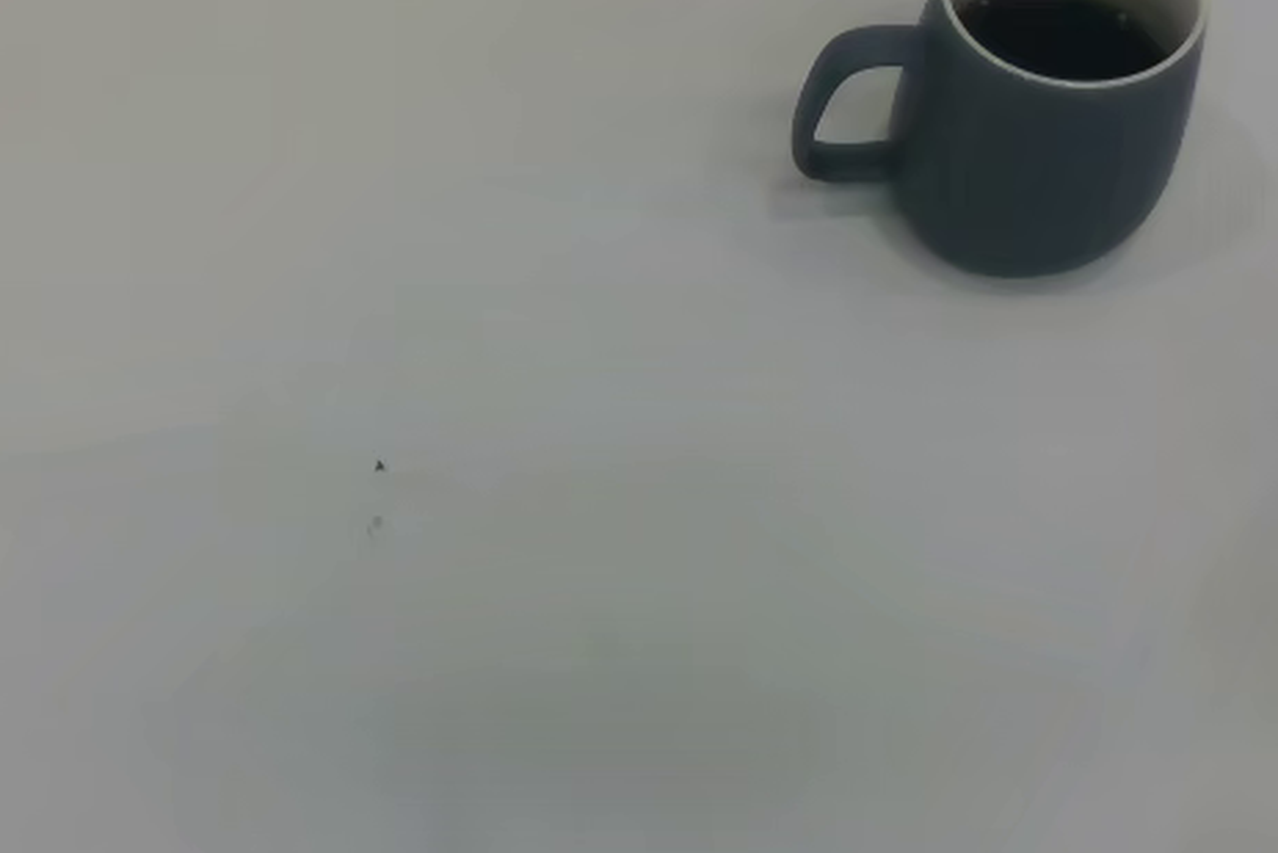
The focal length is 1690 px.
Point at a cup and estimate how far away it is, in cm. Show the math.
Location: (1028, 153)
Edges: (793, 131), (1182, 131)
Apparent size = 1182 - 793 = 389 px
True size ≈ 12.3 cm
Distance from the camera = focal length * true size / apparent size = 1690 * 12.3 / 389 = 53.4 cm
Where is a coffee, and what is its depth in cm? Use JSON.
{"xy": [1058, 34], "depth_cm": 54.5}
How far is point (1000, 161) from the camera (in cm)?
52.6
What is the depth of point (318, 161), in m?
0.60
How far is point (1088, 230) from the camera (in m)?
0.55
